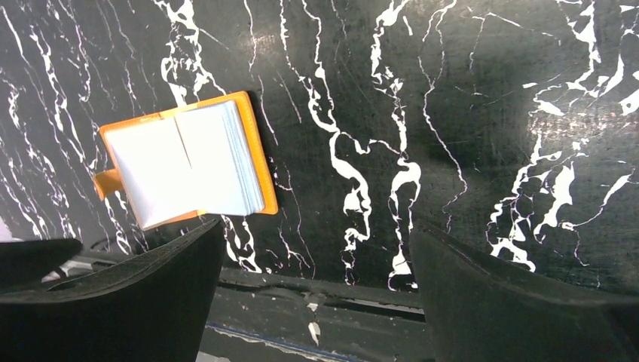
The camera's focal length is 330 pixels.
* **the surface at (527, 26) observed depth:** 164 millimetres.
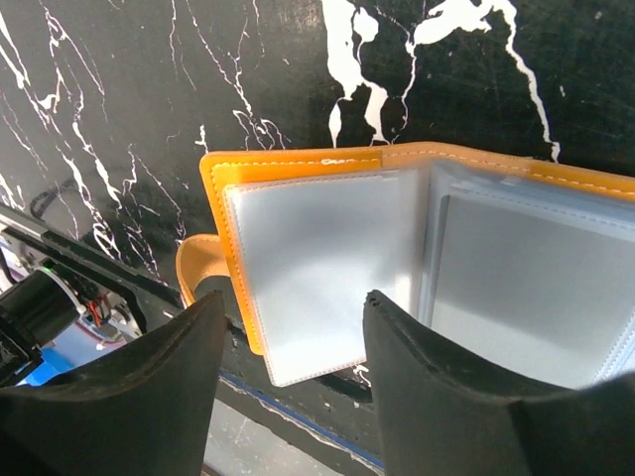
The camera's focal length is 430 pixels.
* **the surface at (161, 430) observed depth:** 80 millimetres.
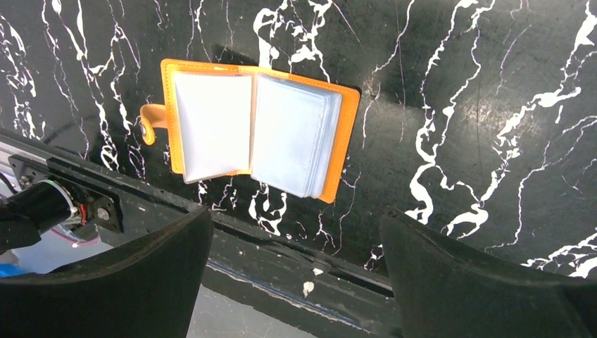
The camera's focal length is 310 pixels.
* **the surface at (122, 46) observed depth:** 283 millimetres.
